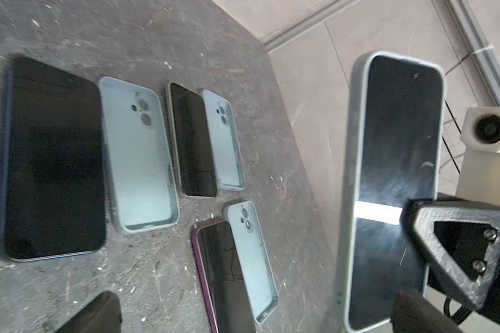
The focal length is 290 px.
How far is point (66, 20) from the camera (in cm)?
28.6
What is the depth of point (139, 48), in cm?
36.5
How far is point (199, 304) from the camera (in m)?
0.310
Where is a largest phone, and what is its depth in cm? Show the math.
Pixel: (54, 161)
Edge pixels: (50, 66), (50, 257)
Apparent size = 257 - 66 = 191 px
True size ≈ 14.6 cm
Distance from the camera = focal length × true size / apparent size = 290 × 14.6 / 191 = 22.2 cm
